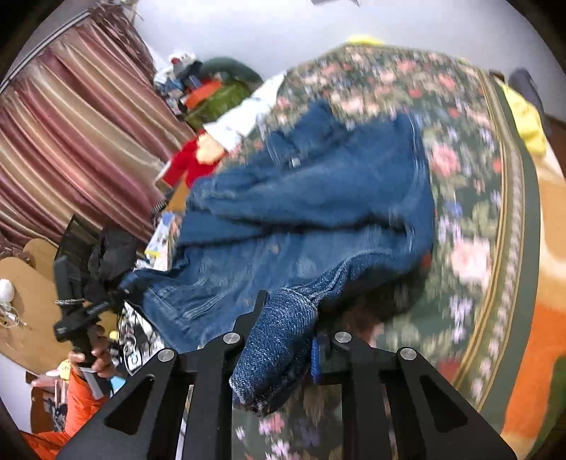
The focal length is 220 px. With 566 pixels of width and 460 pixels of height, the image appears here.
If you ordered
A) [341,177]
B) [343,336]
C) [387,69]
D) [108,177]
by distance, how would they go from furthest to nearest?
[108,177] → [387,69] → [341,177] → [343,336]

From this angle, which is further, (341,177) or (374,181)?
(341,177)

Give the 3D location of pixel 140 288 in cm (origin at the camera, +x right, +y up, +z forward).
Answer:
(-22.2, -7.7, 27.4)

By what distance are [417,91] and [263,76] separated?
1.592 metres

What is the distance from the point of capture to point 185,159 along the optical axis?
0.671 metres

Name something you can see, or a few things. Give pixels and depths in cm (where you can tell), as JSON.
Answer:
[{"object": "yellow cloth", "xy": [527, 124]}, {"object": "orange blanket", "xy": [545, 318]}, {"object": "jacket", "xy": [318, 198], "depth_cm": 29.8}]

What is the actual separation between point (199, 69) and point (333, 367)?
1843 millimetres

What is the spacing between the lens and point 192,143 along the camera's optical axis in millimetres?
701

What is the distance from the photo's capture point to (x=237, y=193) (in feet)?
1.416

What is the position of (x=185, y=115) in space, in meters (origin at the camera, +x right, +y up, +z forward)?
(-0.821, 1.014, 1.451)

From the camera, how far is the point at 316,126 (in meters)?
0.390

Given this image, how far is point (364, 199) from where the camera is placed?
0.835ft

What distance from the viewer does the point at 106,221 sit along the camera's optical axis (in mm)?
1306

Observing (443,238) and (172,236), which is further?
(172,236)

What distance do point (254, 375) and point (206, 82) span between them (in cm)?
181.6

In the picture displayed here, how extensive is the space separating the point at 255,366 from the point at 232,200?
14.95 inches

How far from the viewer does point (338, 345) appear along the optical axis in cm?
7.5

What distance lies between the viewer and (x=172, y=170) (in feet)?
3.535
